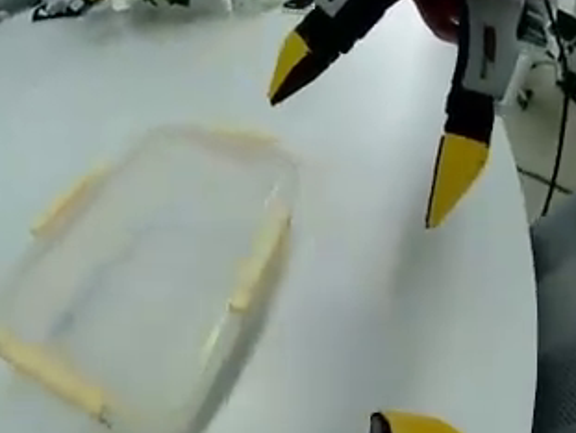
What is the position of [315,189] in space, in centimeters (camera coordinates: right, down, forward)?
(2.3, -2.2, 32.1)

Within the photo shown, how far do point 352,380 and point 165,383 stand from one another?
10.4cm

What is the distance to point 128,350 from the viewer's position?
20.1 centimetres

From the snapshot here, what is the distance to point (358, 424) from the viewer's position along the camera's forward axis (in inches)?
7.41

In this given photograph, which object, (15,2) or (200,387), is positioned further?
(15,2)

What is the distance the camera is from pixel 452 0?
202 millimetres

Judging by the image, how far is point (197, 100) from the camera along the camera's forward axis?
416 mm

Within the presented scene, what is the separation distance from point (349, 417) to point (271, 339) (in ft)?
0.212

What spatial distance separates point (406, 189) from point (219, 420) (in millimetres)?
241

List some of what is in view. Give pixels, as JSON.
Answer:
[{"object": "clear plastic container", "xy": [150, 272]}]

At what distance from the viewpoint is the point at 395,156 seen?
0.369 metres

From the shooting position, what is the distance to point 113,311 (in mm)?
219

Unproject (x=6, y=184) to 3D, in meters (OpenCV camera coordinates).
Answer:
(-0.258, -0.034, 0.296)

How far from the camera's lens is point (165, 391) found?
0.187 m

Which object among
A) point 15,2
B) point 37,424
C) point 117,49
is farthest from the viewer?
point 15,2

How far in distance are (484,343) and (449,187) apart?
0.121 meters

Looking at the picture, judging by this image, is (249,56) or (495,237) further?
(249,56)

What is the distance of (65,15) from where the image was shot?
0.742 meters
